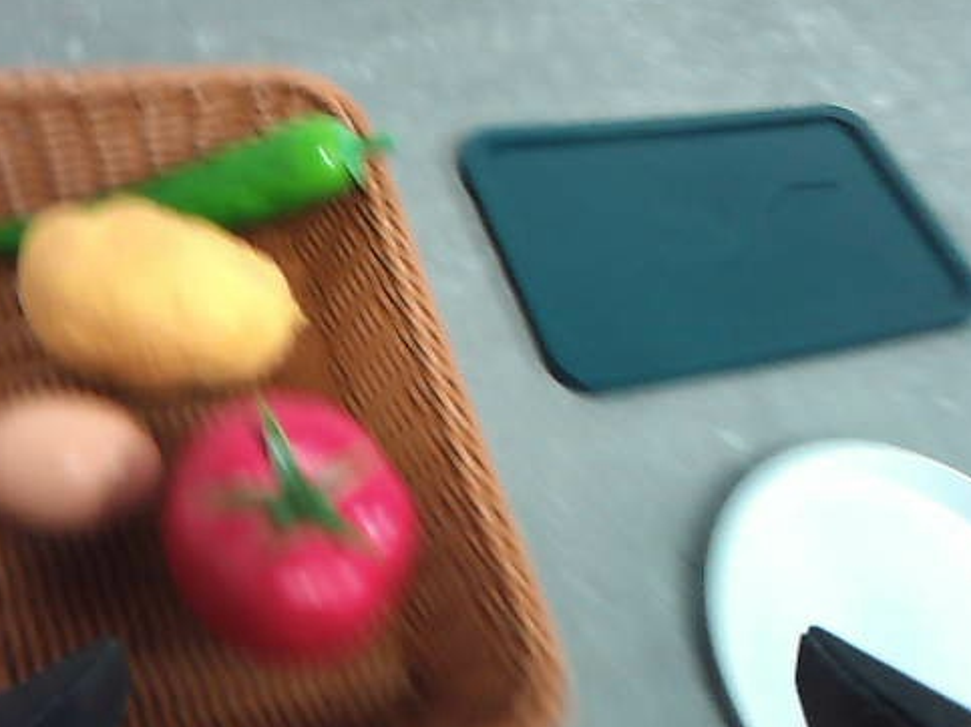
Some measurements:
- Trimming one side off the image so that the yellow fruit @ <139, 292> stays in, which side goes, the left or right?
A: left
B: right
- B
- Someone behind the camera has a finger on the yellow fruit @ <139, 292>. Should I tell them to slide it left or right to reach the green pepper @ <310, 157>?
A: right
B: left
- A
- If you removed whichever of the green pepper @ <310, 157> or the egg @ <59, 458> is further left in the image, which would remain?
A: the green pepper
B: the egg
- A
